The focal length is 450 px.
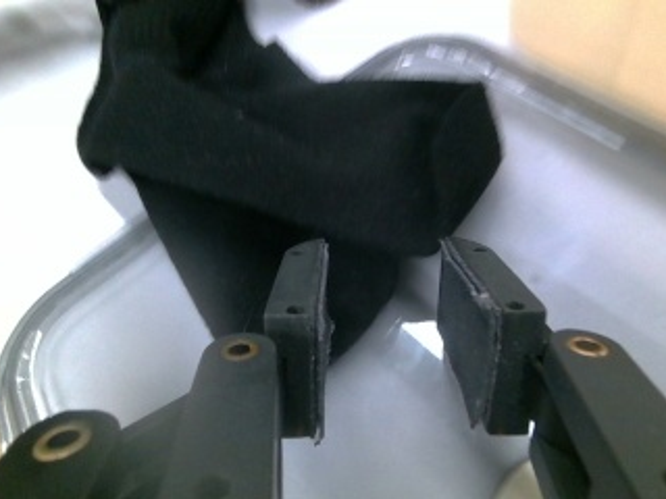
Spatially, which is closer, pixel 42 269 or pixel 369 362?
pixel 369 362

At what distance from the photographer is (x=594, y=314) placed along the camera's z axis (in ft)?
0.37

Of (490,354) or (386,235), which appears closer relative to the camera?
(490,354)

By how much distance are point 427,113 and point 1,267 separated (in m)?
0.17

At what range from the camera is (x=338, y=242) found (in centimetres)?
12.2

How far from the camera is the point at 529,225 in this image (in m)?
0.13

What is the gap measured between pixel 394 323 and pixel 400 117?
0.07 meters

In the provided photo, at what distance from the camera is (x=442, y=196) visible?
12.3 cm

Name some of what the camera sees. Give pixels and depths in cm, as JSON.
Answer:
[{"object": "sock", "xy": [321, 146], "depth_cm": 14.9}]

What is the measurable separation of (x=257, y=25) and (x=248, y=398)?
0.674ft

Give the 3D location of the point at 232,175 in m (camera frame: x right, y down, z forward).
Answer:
(-0.030, -0.022, 0.136)

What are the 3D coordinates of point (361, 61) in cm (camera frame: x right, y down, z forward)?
(1.2, -7.8, 18.5)

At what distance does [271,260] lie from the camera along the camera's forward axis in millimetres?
128

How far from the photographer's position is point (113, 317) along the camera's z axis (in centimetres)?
14.6

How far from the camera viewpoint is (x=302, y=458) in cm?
11.2

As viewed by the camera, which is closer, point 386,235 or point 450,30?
point 386,235

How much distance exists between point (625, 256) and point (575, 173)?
0.099ft

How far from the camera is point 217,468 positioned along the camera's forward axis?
4.8 centimetres
